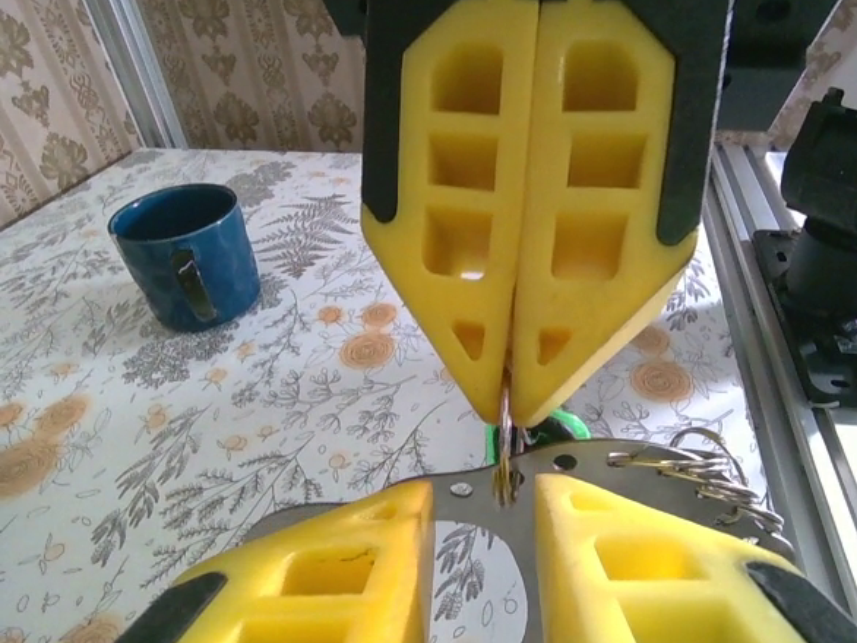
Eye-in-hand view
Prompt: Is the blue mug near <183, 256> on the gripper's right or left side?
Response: left

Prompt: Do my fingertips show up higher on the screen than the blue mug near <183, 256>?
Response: no

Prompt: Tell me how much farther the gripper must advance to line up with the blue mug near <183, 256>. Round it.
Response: approximately 28 centimetres

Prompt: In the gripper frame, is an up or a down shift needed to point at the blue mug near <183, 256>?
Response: down

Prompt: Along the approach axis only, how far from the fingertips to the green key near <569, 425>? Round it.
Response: approximately 2 centimetres

